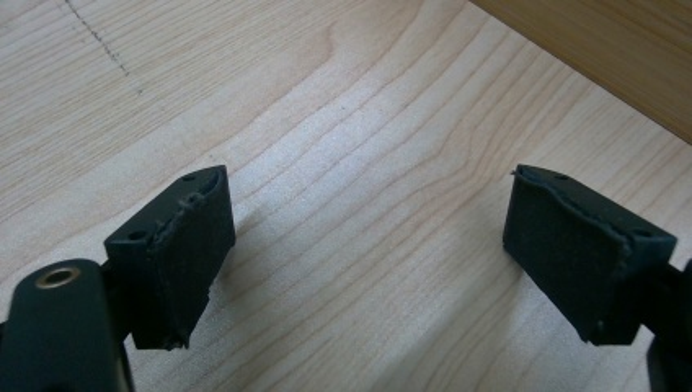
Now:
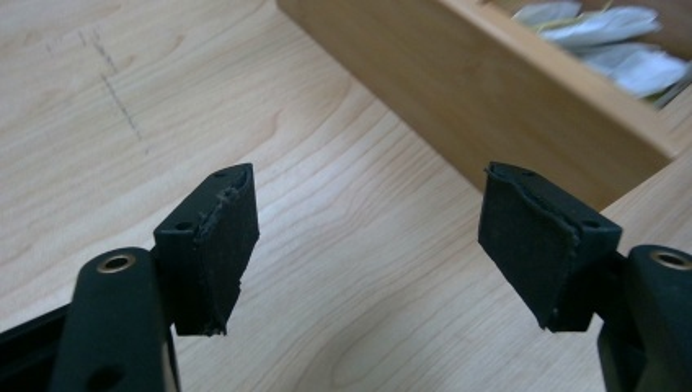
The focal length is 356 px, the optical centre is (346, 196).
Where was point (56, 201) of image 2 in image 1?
[1, 175]
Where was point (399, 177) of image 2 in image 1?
[529, 105]
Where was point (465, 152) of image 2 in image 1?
[644, 56]
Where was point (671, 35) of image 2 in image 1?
out of view
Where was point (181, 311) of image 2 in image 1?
on the gripper
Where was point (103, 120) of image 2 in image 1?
[65, 49]
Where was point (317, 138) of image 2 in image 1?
[396, 57]
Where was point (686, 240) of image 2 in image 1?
out of view
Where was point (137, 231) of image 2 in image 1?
hidden
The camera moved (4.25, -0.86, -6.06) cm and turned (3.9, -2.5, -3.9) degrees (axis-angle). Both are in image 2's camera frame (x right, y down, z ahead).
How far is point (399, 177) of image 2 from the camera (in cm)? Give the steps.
In image 1: (529, 105)
Lens distortion: small
Without the rotation = (529, 105) rotated by (-3.9, 2.5, 3.9) degrees = (551, 142)
Shift in x = 551 - 399 = 152 px
Pixels from centre = 551 - 346 = 205 px
Depth = (focal length * move right - pixels from centre * move ahead) / shift = (356 * 4.25 - 205 * (-6.06)) / 152 = (1513 - (-1242.3)) / 152 = 2755.3 / 152 = 18.1 cm
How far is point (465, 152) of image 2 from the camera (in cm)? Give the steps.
In image 1: (644, 56)
Lens distortion: small
Without the rotation = (644, 56) rotated by (-3.9, 2.5, 3.9) degrees = (672, 100)
Shift in x = 672 - 465 = 207 px
Pixels from centre = 672 - 346 = 326 px
Depth = (focal length * move right - pixels from centre * move ahead) / shift = (356 * 4.25 - 326 * (-6.06)) / 207 = (1513 - (-1975.56)) / 207 = 3488.56 / 207 = 16.9 cm
